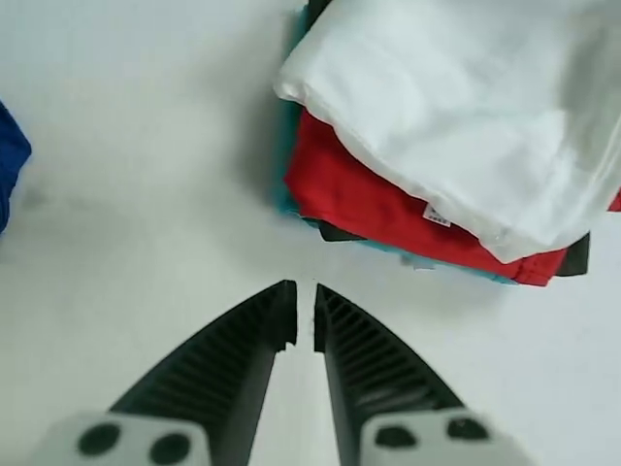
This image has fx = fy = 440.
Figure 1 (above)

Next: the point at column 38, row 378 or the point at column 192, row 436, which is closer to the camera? the point at column 192, row 436
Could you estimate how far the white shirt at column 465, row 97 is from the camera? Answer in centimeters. 19.9 cm
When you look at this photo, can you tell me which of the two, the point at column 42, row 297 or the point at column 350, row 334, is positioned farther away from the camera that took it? the point at column 42, row 297
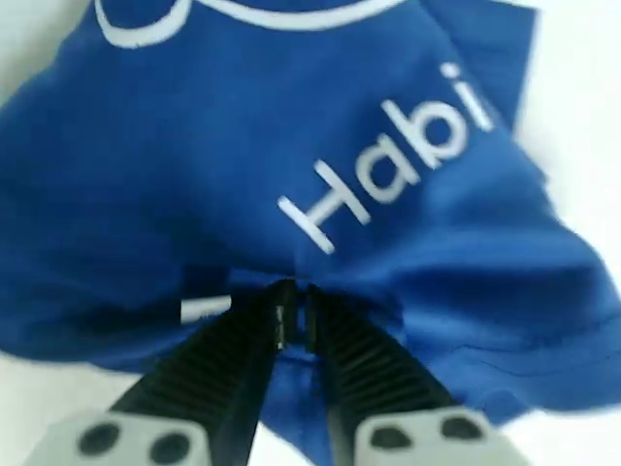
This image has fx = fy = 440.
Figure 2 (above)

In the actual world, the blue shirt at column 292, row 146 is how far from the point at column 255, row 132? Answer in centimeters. 1.0 cm
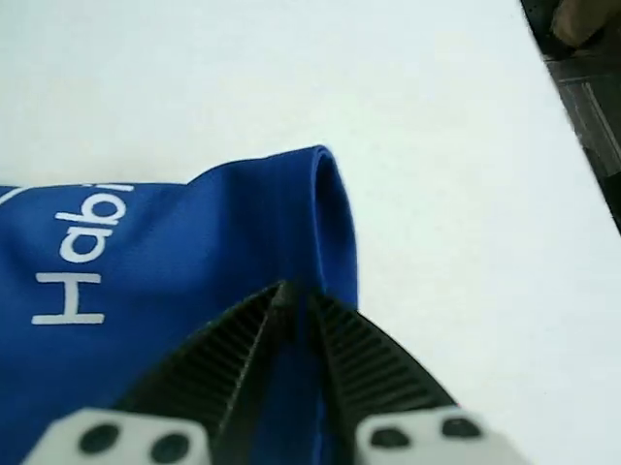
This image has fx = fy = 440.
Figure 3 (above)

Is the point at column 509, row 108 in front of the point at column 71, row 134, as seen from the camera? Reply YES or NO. NO
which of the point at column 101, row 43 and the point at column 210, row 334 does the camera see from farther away the point at column 101, row 43
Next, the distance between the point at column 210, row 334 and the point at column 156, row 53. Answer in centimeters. 19.8 cm
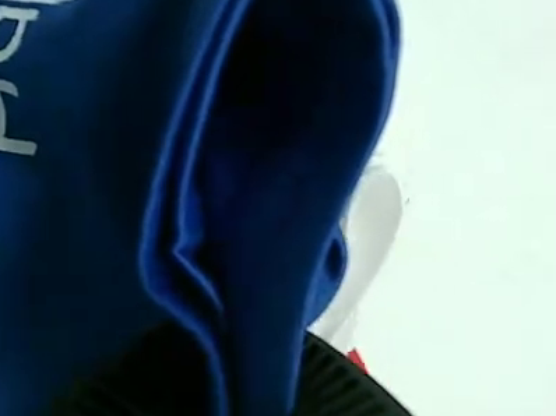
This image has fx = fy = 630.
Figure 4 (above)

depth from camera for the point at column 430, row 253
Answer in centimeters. 29.9 cm
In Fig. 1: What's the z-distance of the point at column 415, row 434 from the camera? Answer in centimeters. 7.4 cm
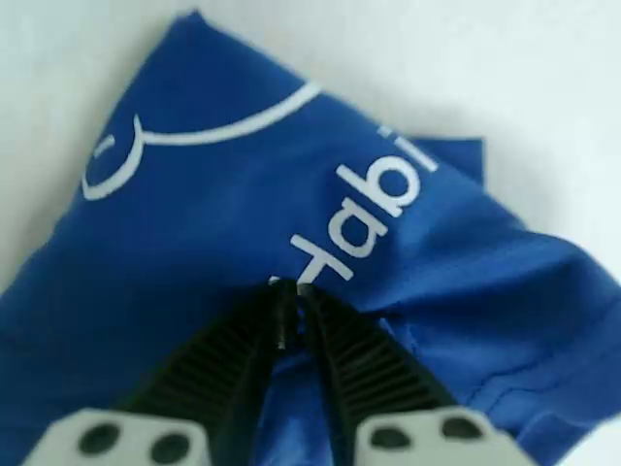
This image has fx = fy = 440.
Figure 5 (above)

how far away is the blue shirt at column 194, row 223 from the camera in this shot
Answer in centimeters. 12.4 cm
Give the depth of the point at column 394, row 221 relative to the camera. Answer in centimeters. 12.4 cm
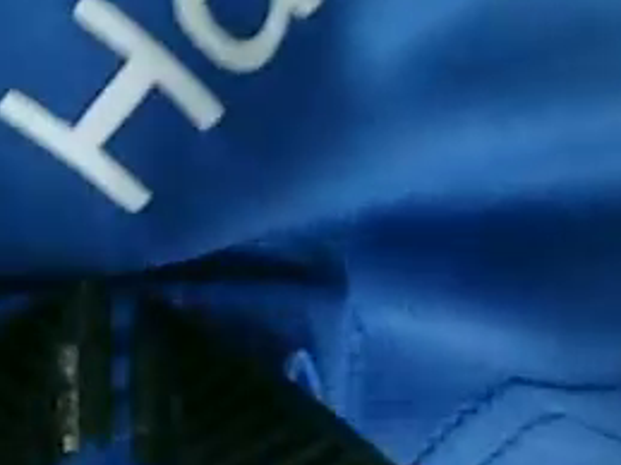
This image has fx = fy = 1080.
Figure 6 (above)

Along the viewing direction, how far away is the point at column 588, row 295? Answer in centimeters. 12.8 cm
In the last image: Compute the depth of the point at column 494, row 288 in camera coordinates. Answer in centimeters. 12.8 cm
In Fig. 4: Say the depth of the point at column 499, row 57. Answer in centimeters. 32.4 cm
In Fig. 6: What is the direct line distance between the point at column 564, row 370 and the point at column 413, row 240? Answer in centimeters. 2.3 cm
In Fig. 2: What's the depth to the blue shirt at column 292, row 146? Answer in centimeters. 11.4 cm
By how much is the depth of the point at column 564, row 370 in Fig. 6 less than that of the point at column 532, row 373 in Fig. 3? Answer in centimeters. 11.6 cm
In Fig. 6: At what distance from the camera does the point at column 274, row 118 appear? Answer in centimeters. 11.6 cm
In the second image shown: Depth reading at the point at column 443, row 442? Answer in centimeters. 7.2 cm
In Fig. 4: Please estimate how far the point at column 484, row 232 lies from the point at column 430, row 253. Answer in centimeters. 3.3 cm
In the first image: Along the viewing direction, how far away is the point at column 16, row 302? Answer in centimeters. 22.2 cm
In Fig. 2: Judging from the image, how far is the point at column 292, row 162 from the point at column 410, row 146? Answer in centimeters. 3.1 cm
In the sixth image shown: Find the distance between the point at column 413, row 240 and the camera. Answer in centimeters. 12.6 cm
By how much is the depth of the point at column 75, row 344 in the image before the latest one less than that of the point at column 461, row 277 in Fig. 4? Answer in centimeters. 17.2 cm
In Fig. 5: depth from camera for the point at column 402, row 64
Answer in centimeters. 13.3 cm
